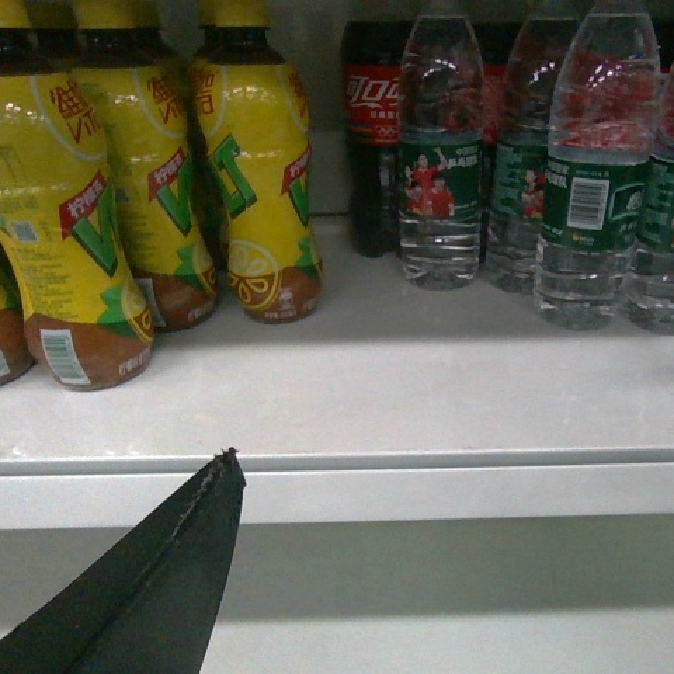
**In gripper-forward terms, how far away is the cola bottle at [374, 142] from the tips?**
399 millimetres

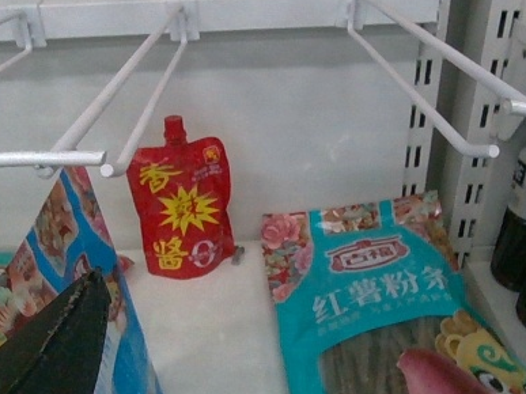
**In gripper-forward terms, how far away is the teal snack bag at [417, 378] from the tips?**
192 millimetres

